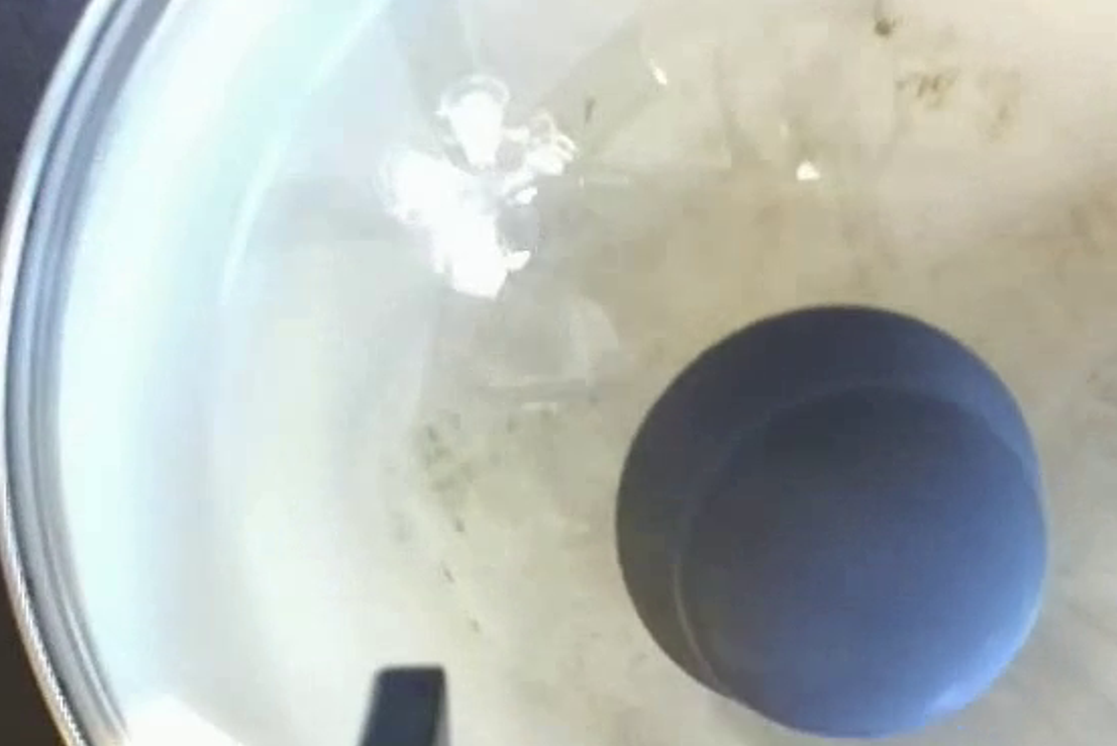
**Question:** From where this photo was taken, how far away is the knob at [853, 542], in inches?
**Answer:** It's about 7.9 in away.

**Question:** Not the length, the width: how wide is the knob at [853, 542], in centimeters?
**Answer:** 6.1 cm

